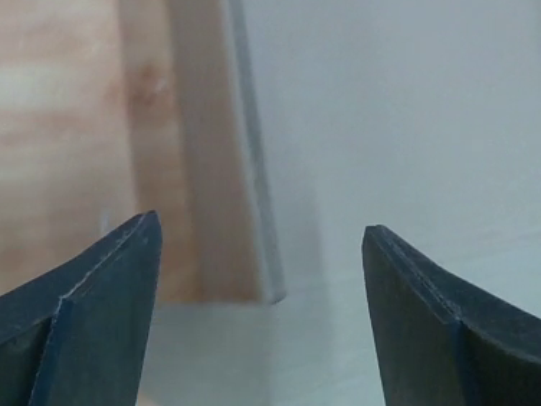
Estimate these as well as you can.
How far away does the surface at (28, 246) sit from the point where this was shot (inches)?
8 inches
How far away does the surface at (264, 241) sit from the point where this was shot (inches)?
7 inches
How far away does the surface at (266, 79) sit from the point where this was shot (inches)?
8 inches
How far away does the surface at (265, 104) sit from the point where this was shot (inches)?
8 inches
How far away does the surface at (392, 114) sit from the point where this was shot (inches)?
9 inches
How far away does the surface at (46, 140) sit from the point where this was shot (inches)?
9 inches
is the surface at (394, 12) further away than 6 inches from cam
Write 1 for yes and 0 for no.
1
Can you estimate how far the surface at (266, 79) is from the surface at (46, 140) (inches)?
4 inches
